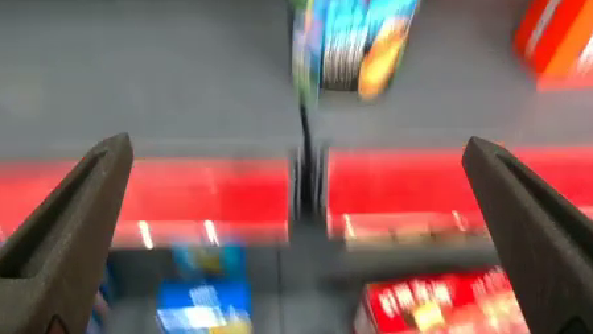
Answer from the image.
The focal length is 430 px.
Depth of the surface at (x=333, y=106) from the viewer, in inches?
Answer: The surface at (x=333, y=106) sits about 9.5 inches away.
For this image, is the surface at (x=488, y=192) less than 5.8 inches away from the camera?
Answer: yep
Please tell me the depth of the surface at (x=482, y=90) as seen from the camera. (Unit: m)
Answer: Roughly 0.253 meters from the viewpoint.
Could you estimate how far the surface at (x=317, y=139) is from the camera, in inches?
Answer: Roughly 8.9 inches.
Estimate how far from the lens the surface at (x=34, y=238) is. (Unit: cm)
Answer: I'd estimate 8.2 centimeters.
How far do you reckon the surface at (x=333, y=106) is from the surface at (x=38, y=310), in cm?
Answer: 19.3 centimeters
